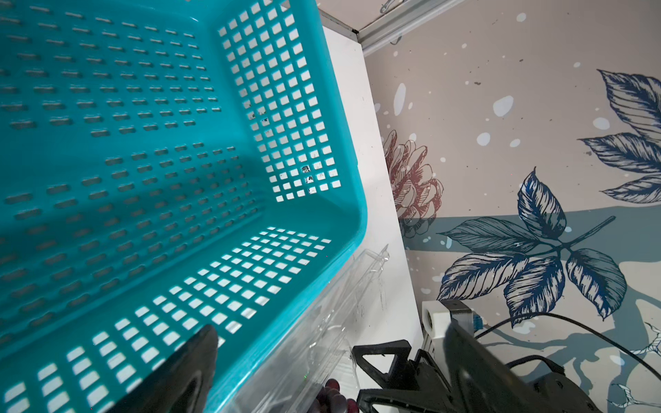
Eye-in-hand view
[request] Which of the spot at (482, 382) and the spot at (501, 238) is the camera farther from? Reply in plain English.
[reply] From the camera's viewpoint, the farther of the spot at (482, 382) and the spot at (501, 238) is the spot at (501, 238).
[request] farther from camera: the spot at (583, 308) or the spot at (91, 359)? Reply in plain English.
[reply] From the camera's viewpoint, the farther of the spot at (583, 308) and the spot at (91, 359) is the spot at (583, 308).
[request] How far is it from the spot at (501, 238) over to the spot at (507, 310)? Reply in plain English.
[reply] From the spot at (501, 238) to the spot at (507, 310) it is 0.16 meters.
